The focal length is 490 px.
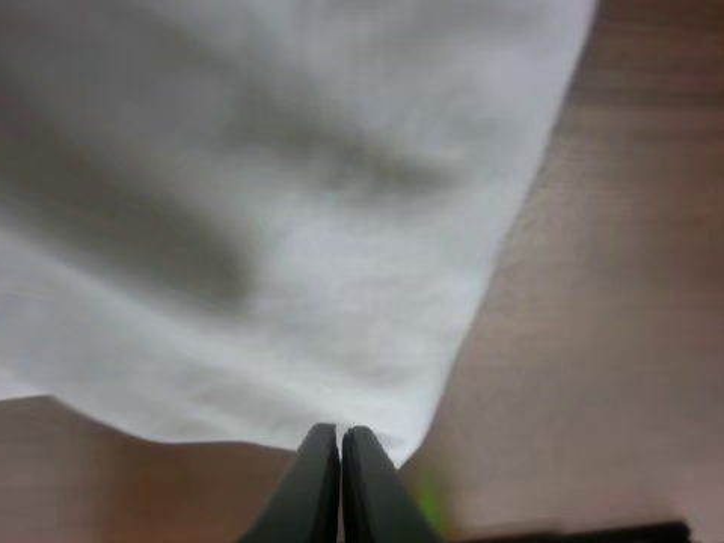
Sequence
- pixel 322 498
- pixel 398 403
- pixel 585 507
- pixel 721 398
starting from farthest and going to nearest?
pixel 585 507, pixel 721 398, pixel 398 403, pixel 322 498

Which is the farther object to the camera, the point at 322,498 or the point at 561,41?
the point at 561,41

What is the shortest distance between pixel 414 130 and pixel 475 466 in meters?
0.207

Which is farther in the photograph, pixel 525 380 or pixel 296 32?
pixel 525 380

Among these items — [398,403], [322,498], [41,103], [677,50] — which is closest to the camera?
[322,498]

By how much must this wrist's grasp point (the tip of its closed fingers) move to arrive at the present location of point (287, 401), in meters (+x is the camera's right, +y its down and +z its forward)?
(-0.027, 0.021, 0.113)

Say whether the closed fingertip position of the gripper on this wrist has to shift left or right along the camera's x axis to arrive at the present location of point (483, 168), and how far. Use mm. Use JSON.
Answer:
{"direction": "right", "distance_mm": 41}

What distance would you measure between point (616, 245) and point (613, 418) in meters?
0.126

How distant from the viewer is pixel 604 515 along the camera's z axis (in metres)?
0.351

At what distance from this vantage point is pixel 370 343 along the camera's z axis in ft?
0.628

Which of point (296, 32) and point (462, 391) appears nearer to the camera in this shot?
point (296, 32)

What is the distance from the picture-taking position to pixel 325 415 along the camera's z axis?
21.8cm

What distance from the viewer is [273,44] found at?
116 millimetres

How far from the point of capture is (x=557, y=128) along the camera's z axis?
0.474 feet

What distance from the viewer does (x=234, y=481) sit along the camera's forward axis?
243 mm

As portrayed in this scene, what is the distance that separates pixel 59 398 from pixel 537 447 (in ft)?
0.768

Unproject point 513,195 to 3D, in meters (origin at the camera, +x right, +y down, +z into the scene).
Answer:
(0.048, -0.024, 0.157)

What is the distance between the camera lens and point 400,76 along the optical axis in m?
0.127

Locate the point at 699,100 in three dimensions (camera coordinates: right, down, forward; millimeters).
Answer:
(99, -50, 147)

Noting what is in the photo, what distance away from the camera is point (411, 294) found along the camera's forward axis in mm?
178

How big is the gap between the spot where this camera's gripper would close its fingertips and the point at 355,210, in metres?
0.077

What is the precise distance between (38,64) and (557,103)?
133 millimetres

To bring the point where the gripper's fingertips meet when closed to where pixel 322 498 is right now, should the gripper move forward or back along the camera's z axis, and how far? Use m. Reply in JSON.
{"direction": "back", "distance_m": 0.029}

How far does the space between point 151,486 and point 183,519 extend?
4.0 cm

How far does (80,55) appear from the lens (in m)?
0.110

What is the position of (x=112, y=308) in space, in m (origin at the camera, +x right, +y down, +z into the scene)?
(-0.083, 0.012, 0.159)
